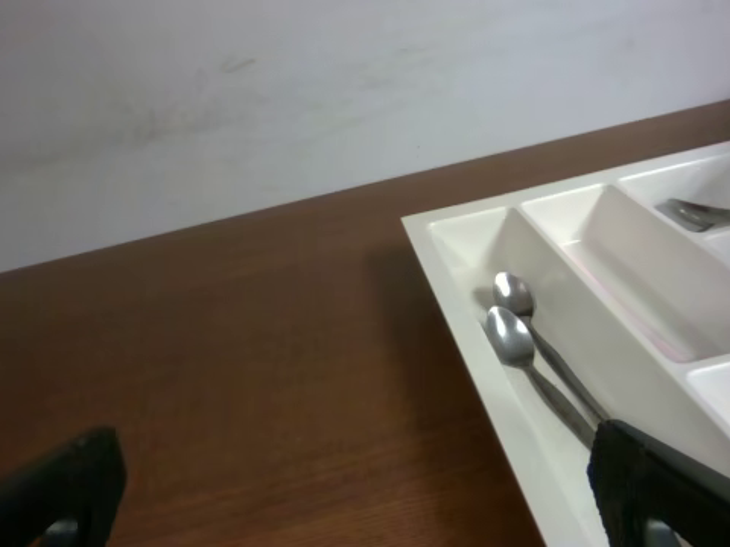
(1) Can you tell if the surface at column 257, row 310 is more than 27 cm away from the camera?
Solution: Yes
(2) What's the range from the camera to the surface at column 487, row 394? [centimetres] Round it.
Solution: About 25 cm
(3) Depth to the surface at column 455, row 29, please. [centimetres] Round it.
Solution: About 55 cm
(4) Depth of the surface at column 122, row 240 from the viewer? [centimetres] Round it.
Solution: About 62 cm
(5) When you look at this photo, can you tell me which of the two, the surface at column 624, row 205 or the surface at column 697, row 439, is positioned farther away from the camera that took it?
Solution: The surface at column 624, row 205
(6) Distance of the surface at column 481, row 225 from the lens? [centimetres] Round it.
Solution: About 41 cm
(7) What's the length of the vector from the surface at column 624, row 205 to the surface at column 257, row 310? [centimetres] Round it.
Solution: About 32 cm
